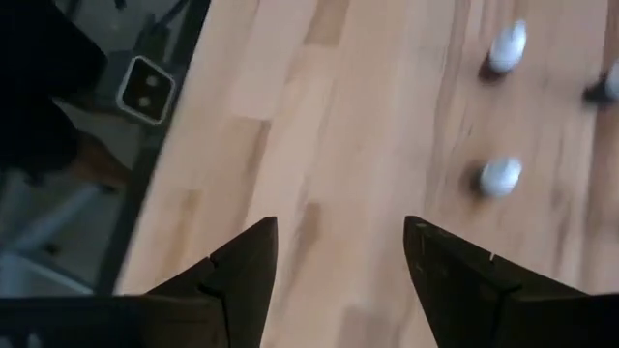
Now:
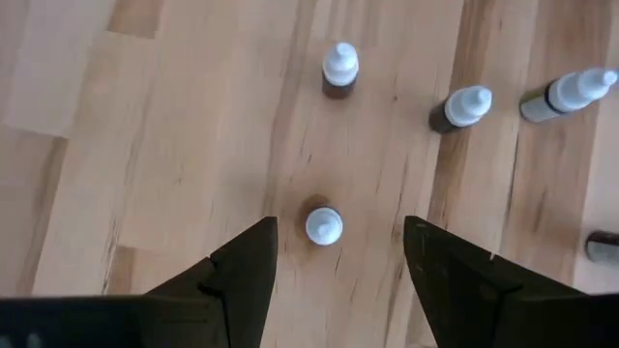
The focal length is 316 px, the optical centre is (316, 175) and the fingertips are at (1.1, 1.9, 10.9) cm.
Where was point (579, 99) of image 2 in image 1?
out of view
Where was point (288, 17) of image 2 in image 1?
[446, 20]
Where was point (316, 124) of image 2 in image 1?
[474, 103]
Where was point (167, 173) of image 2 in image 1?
[348, 146]
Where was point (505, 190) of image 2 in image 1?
out of view
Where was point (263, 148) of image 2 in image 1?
[428, 124]
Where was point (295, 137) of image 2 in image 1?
[456, 115]
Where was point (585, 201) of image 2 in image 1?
out of view
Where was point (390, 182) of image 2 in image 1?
[547, 150]
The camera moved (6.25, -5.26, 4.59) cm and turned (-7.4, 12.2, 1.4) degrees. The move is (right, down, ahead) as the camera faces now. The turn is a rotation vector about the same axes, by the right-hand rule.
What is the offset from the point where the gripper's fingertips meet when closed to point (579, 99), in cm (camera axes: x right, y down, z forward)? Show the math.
Match in image 1: out of view, so can't triangulate
Depth ≈ 15.1 cm
Right of the camera ≈ 12.8 cm
Down from the camera ≈ -3.7 cm
From the fingertips = (right, down, depth) − fingertips = (12.8, -3.7, 15.1) − (1.1, 1.9, 10.9) = (11.7, -5.6, 4.2) cm
Between the fingers? no
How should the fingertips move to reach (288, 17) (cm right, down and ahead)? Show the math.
Match in image 1: (446, 20)
Lens distortion: small
Without the rotation = (446, 20) rotated by (7.4, -12.2, -1.4) degrees = (375, -25)
Shift in x = 375 − 288 = 87 px
Pixels from centre = 375 − 316 = 59 px
Depth = (focal length × move right − pixels from centre × move ahead) / shift = (316 × 6.25 − 59 × 4.59) / 87 = (1975 − 270.81) / 87 = 1704.19 / 87 = 19.6 cm
Right of the camera = (x − centre x) × depth / focal length = (288 − 316) × 19.6 / 316 = -1.7 cm
Down from the camera = (y − centre y) × depth / focal length = (17 − 175) × 19.6 / 316 = -9.8 cm
From the fingertips = (right, down, depth) − fingertips = (-1.7, -9.8, 19.6) − (1.1, 1.9, 10.9) = (-2.8, -11.7, 8.7) cm
Between the fingers? no
